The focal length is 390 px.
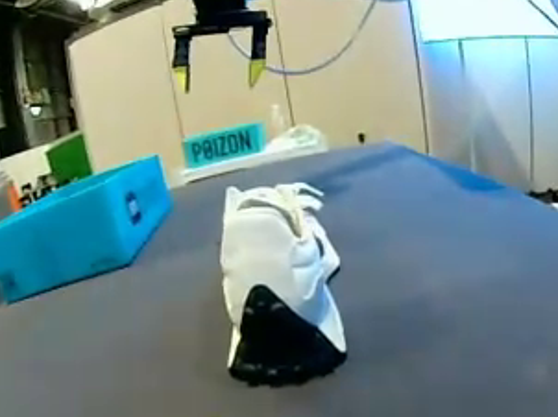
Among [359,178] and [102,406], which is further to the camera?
[359,178]

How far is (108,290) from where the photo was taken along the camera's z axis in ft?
1.743

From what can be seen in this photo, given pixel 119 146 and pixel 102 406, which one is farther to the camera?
pixel 119 146

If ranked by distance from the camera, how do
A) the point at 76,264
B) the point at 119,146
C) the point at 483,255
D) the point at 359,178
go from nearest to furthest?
the point at 483,255, the point at 76,264, the point at 359,178, the point at 119,146

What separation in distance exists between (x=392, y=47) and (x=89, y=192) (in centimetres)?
210.1

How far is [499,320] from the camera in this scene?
26.6 centimetres

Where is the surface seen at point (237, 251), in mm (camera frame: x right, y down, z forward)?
(-27, 27, 252)

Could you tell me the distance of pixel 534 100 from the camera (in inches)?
86.39

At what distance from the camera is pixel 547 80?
213.9cm

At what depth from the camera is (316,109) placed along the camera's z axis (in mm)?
2399

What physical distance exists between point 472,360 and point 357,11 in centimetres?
236.8

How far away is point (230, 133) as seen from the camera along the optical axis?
2.012 metres

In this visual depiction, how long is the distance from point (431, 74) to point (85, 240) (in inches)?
85.79

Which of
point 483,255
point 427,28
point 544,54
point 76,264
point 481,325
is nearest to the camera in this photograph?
point 481,325

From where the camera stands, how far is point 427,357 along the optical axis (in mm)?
250

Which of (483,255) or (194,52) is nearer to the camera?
(483,255)

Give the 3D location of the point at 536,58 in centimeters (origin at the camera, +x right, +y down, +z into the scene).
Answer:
(164.6, -112.6, 210.5)

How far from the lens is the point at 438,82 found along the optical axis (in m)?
2.178

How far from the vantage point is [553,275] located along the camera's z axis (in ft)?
0.992

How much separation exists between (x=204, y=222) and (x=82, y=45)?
8.666 ft

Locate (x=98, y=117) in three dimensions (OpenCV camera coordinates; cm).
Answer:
(-138.4, -73.0, 270.3)

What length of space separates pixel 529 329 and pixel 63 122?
702.7cm

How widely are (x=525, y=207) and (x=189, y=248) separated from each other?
0.519 metres
